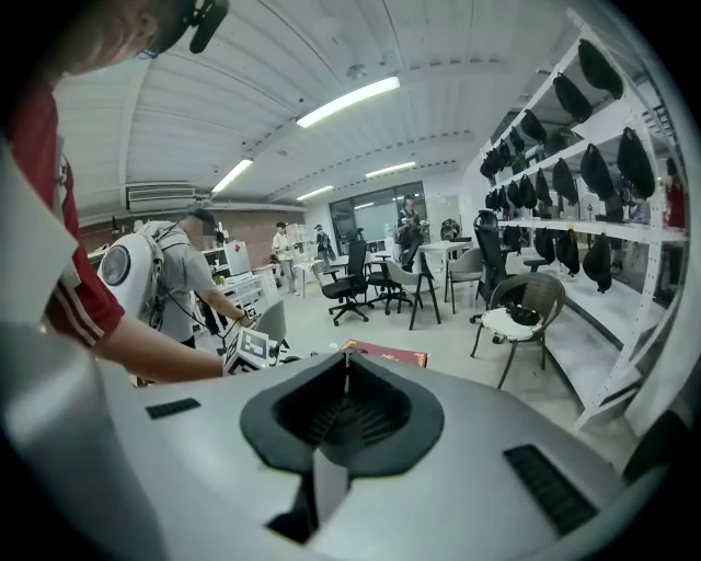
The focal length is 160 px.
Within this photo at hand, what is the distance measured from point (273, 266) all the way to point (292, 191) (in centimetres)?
225.4

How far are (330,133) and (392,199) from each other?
272.0cm

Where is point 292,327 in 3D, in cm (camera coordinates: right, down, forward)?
(-83.0, 78.2, 226.8)

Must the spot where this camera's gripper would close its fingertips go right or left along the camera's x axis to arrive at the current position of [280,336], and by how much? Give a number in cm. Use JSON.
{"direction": "left", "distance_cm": 44.9}

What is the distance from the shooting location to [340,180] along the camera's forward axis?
429.1 cm

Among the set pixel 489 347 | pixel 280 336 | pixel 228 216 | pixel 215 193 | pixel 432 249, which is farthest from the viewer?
pixel 228 216

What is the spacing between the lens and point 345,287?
6.719 ft

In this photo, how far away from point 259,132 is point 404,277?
9.283 feet

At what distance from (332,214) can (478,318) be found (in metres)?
4.493

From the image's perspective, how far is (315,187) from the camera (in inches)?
170.48

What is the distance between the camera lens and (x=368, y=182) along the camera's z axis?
4.498 metres

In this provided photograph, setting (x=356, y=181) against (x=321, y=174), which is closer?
(x=321, y=174)

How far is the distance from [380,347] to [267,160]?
3.664 metres

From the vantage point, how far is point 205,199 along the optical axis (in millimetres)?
2798

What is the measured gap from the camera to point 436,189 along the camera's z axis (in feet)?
13.548

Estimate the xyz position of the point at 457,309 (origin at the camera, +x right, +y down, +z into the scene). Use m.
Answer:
(1.379, 0.464, 1.876)

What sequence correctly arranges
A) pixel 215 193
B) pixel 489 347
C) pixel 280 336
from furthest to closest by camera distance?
pixel 215 193 → pixel 489 347 → pixel 280 336

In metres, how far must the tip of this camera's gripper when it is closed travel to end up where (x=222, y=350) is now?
1.068

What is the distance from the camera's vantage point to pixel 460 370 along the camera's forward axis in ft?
3.407

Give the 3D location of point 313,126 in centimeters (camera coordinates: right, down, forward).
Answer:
(-56.0, -228.0, 202.6)

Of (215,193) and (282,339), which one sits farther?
(215,193)

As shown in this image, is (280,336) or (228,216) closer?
(280,336)

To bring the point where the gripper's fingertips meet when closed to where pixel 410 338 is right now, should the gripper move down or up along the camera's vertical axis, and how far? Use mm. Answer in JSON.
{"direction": "down", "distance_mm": 615}

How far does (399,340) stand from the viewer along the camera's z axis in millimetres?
1595

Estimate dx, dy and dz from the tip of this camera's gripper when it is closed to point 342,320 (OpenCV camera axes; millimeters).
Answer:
(-98, 594, 2106)

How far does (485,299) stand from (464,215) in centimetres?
396.0

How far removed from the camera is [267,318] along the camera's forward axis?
2.810 ft
